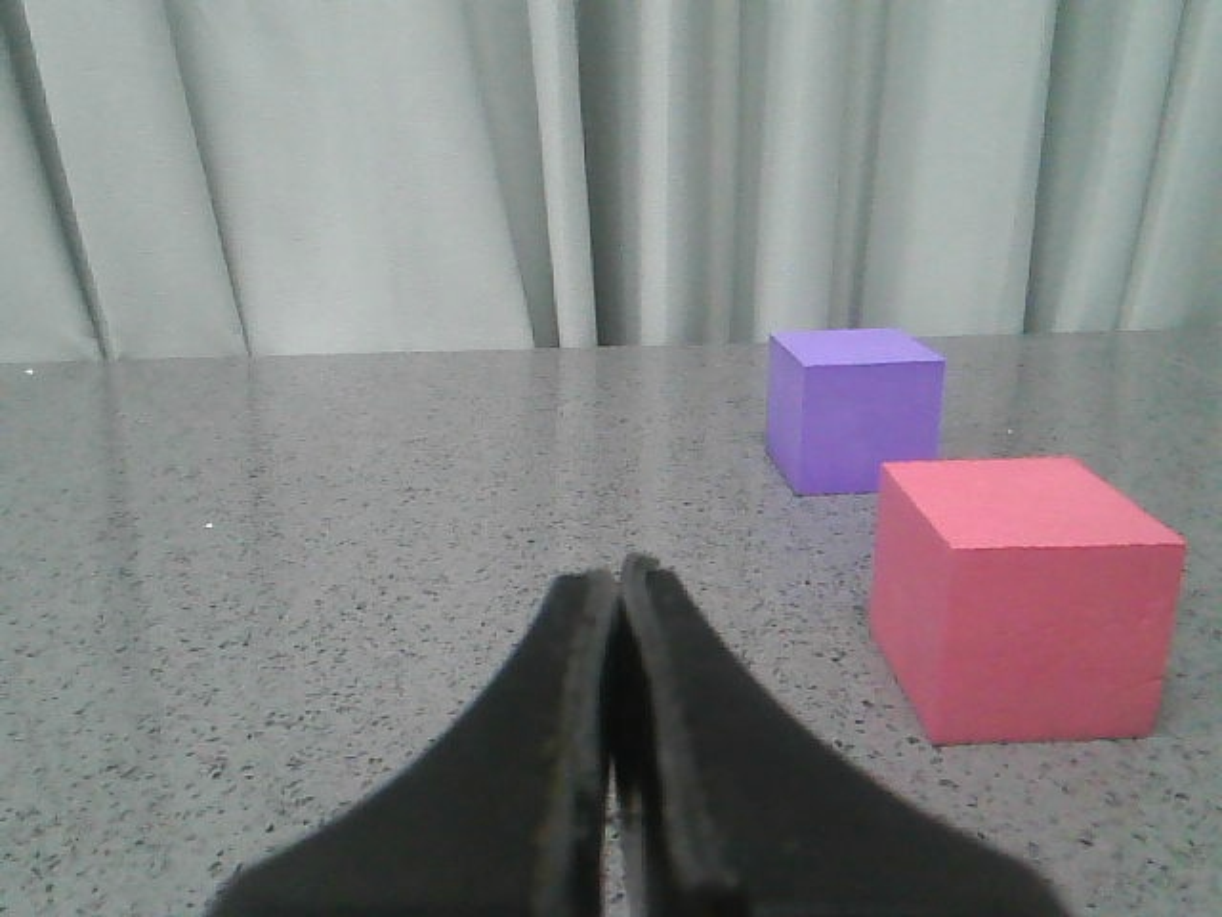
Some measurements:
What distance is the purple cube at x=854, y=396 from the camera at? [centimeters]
39.6 cm.
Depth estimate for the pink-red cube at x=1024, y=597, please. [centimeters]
23.9 cm.
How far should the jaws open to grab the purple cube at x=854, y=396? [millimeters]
79 mm.
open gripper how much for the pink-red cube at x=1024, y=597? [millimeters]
85 mm.
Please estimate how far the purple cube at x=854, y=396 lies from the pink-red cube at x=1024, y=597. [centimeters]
16.6 cm.
